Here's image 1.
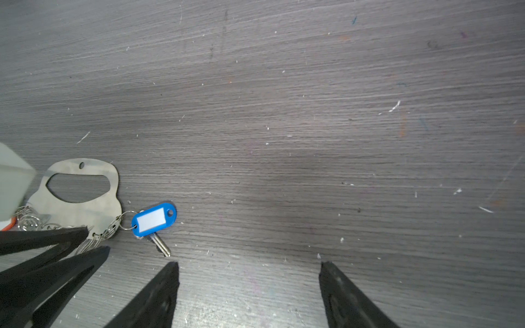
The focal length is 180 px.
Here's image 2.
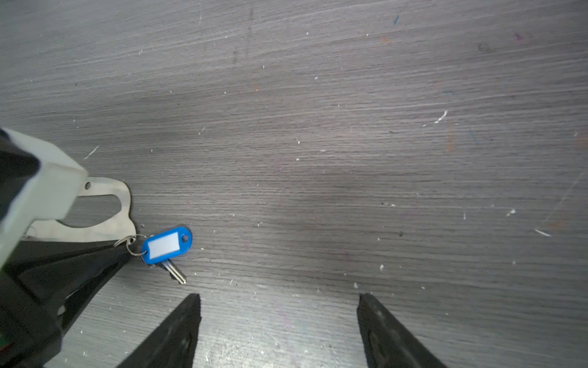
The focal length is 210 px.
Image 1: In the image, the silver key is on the left.
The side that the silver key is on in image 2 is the left.
